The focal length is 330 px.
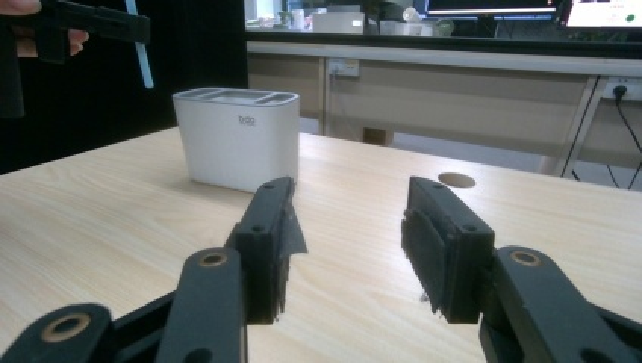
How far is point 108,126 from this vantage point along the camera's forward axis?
107.4cm

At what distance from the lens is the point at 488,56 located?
1.340 m

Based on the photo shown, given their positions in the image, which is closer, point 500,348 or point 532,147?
point 500,348

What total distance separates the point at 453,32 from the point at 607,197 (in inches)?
67.48

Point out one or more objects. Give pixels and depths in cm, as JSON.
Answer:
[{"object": "holder", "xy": [235, 139], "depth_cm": 38.1}]

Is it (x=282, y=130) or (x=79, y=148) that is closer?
(x=282, y=130)

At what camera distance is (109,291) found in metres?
0.259

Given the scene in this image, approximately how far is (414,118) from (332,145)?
1.195 metres

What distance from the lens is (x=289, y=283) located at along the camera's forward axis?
27.0 centimetres

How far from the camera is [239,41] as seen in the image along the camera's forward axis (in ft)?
4.435

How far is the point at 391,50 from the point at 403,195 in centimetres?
129.3

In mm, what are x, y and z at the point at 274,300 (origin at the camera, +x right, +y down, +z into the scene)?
(-11, 28, 77)

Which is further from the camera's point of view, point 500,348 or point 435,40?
point 435,40

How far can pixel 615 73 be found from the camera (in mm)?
1189

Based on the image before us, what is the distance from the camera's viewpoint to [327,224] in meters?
0.350

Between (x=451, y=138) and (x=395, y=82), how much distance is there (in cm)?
38.7

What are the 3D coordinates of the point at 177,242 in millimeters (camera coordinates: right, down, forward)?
(-138, 60, 317)

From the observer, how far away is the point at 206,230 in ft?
1.100
